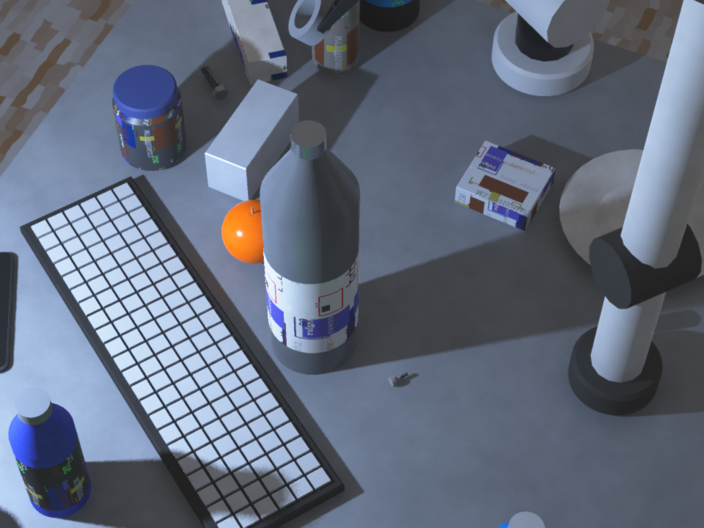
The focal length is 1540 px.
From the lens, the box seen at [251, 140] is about 1.6 metres away.
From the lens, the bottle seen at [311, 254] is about 1.4 metres away.
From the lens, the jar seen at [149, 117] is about 1.6 metres away.
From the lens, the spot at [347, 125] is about 1.7 metres away.
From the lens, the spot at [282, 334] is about 1.5 metres away.
